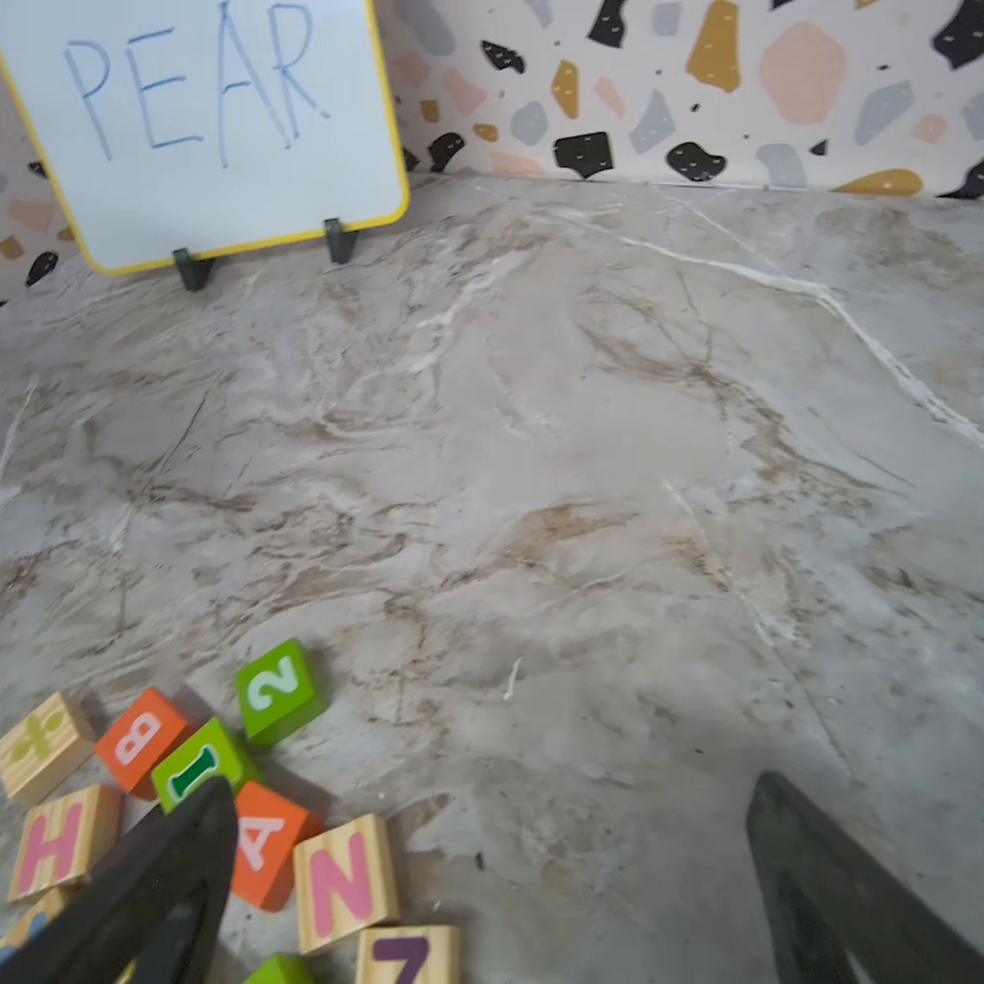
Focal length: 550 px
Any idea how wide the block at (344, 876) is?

3.2 cm

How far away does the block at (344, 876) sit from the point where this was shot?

18.4 cm

